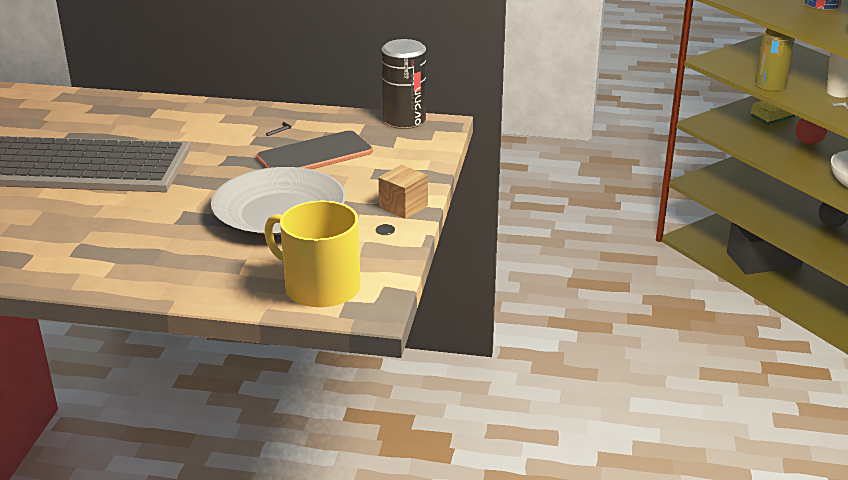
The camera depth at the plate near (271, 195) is 1.52 meters.
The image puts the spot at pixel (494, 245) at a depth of 2.25 meters.
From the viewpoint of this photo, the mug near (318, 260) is 1.27 meters away.
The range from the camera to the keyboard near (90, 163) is 1.58 meters.
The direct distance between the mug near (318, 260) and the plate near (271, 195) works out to 0.28 meters.
